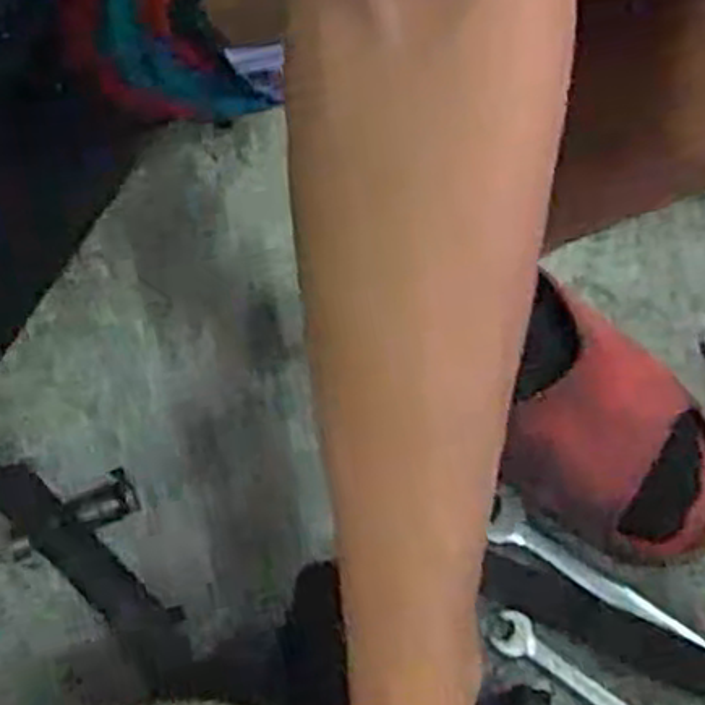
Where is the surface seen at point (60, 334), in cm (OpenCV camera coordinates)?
(-18.5, -1.1, 69.4)

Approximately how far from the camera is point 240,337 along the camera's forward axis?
70.2cm

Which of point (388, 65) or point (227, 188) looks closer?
point (388, 65)

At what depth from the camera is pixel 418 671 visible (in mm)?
372

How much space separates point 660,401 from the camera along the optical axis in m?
0.65

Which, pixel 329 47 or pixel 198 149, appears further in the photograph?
pixel 198 149

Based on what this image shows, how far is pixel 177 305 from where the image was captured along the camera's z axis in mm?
710

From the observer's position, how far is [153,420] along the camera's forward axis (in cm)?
67.6

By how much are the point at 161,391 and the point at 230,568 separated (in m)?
0.12

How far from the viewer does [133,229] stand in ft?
2.37

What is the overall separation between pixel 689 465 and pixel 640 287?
141mm

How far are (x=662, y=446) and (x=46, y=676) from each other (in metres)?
0.38

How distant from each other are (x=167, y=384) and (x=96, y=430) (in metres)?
0.05

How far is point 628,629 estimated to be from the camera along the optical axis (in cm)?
64.2

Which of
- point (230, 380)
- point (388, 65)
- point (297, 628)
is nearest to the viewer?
point (388, 65)

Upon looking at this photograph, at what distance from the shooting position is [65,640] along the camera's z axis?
24.48 inches

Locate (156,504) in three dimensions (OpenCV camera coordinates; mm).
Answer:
(-118, 91, 653)

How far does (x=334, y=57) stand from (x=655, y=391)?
403 millimetres

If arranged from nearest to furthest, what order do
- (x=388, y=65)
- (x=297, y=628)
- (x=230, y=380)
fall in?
(x=388, y=65) < (x=297, y=628) < (x=230, y=380)

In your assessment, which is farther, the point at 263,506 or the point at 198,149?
the point at 198,149

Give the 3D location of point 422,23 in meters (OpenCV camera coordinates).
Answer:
(0.018, -0.087, 0.299)

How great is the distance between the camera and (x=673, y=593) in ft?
2.14

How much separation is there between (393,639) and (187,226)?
1.379ft
